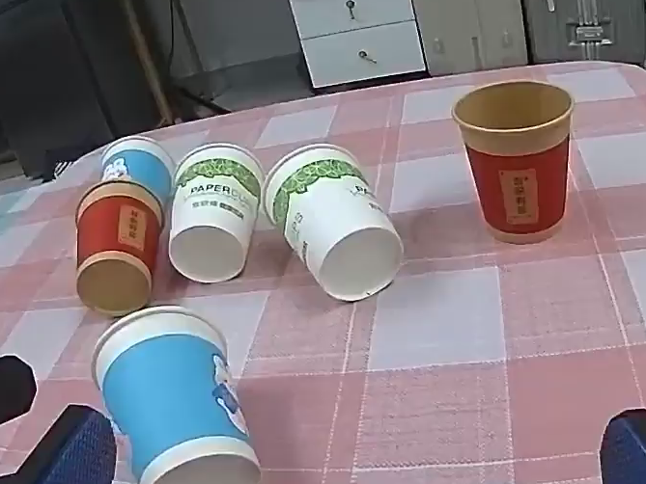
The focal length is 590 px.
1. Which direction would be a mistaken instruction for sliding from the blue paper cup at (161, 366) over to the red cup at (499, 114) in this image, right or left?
left
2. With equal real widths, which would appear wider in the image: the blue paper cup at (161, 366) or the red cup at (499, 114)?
the blue paper cup
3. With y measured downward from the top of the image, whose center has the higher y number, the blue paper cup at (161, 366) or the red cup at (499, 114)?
the blue paper cup
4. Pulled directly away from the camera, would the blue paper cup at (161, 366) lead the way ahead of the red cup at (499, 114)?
no
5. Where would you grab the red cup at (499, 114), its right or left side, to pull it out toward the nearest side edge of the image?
right
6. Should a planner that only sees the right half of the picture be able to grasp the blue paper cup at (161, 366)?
no
